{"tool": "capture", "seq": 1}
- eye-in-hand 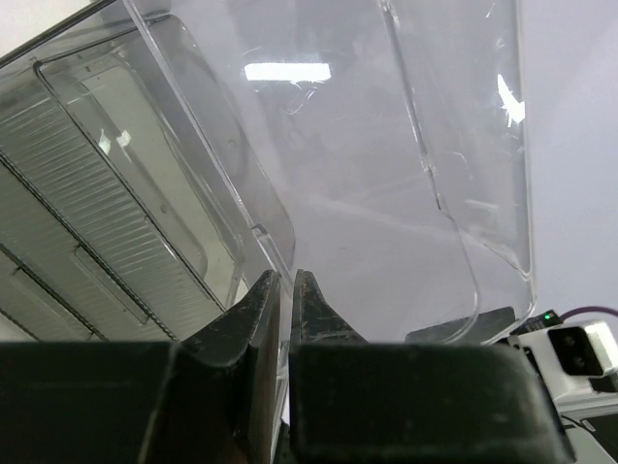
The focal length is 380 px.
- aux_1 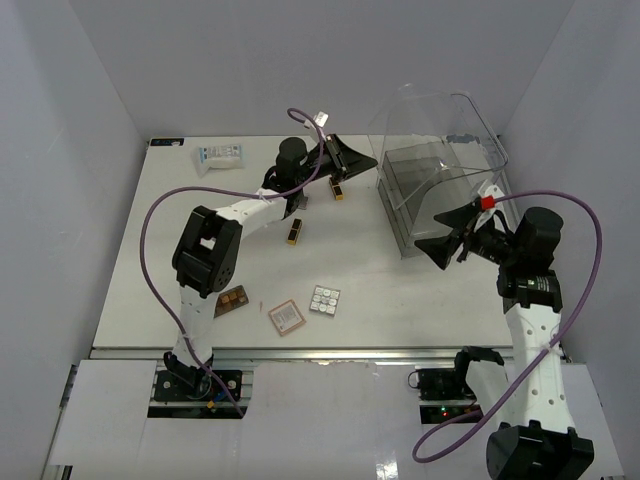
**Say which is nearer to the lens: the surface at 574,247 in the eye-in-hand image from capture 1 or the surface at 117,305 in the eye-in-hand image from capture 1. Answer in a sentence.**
Of the surface at 574,247 in the eye-in-hand image from capture 1 and the surface at 117,305 in the eye-in-hand image from capture 1, the camera is closer to the surface at 117,305 in the eye-in-hand image from capture 1.

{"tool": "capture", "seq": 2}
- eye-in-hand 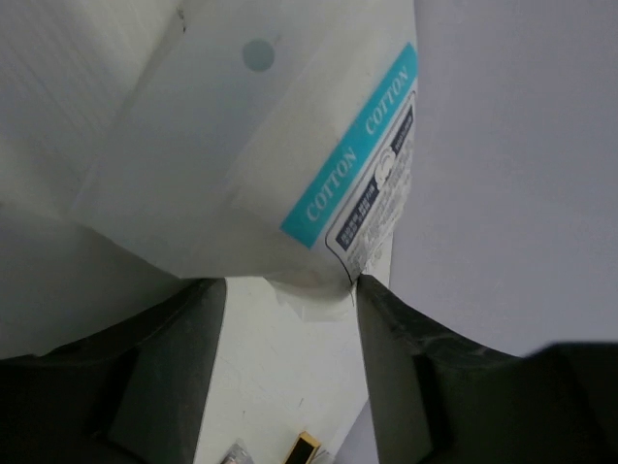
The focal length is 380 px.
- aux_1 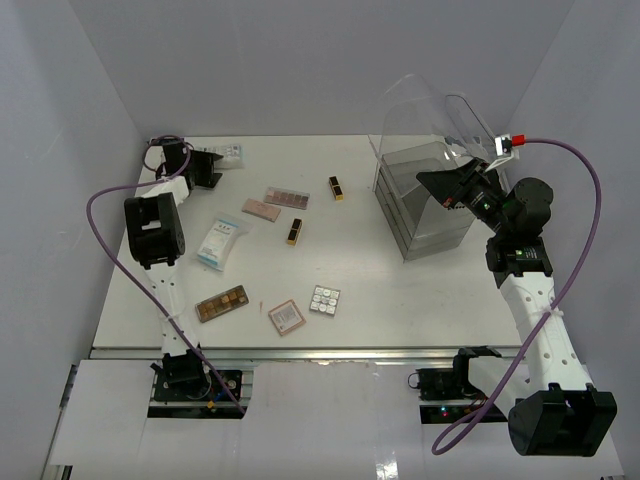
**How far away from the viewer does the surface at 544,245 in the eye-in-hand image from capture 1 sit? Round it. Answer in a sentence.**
Along the camera's viewing axis, the surface at 544,245 in the eye-in-hand image from capture 1 is 25 inches out.

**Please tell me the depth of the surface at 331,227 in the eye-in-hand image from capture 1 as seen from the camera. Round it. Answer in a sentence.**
From the lens, the surface at 331,227 in the eye-in-hand image from capture 1 is about 16 inches away.

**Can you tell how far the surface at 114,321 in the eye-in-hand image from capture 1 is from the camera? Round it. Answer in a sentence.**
The camera's distance to the surface at 114,321 in the eye-in-hand image from capture 1 comes out to 10 inches.

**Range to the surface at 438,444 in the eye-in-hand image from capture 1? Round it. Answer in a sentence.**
The depth of the surface at 438,444 in the eye-in-hand image from capture 1 is 1 inch.

